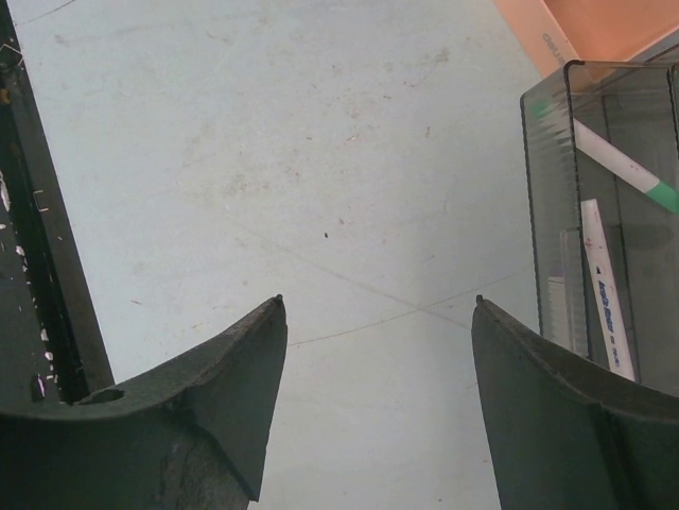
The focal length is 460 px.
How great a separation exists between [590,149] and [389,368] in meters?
0.20

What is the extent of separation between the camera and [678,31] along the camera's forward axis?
0.28 m

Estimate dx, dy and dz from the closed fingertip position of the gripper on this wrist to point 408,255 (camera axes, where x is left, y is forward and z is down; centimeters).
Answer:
(-3.7, 17.4, -1.7)

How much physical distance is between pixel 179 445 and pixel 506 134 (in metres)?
0.32

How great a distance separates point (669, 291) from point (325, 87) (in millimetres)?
263

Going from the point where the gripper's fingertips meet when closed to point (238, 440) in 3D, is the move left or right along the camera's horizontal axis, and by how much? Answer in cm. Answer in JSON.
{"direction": "left", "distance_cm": 3.4}

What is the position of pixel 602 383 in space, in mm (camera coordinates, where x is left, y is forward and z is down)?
(-47, 77, 23)

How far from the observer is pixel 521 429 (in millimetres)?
93

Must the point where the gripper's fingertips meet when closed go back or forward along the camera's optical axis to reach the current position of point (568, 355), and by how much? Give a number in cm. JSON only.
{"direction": "back", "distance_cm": 5.6}

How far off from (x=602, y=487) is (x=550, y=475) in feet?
0.06

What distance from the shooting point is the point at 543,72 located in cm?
32.6

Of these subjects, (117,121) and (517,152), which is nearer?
(117,121)

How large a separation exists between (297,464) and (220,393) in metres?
0.26

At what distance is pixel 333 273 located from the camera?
1.045 feet

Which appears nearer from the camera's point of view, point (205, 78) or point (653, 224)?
point (653, 224)

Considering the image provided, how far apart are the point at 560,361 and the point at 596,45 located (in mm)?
340

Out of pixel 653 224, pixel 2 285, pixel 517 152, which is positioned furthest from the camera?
pixel 517 152

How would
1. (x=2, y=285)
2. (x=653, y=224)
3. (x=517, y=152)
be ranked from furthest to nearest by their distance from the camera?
(x=517, y=152), (x=2, y=285), (x=653, y=224)

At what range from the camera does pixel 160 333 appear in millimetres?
309

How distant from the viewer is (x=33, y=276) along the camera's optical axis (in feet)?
0.99

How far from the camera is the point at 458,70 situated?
1.065 ft

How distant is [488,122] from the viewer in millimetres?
327

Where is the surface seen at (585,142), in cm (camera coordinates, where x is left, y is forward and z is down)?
(-14.9, 26.4, -6.8)

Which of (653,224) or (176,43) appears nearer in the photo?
(653,224)

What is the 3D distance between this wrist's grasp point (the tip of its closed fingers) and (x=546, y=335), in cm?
16.5

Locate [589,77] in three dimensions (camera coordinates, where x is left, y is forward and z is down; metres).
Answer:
(-0.138, 0.239, -0.098)

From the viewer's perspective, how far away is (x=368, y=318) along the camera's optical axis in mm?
321
